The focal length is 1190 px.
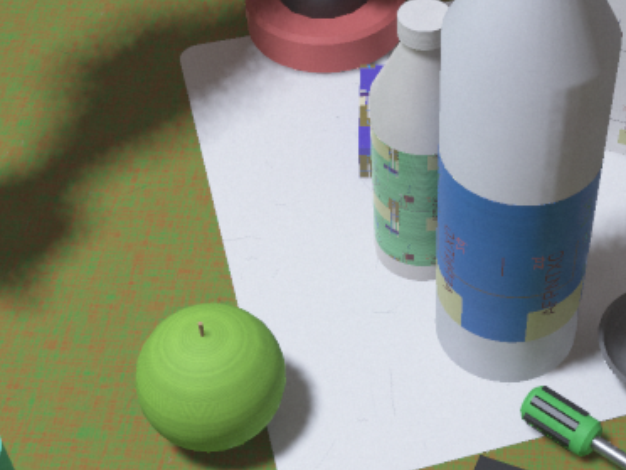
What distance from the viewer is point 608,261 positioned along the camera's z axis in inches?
30.20

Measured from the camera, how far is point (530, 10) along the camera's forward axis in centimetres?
52.6

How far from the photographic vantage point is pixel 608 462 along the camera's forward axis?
0.670 m

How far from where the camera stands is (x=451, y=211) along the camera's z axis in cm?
63.1
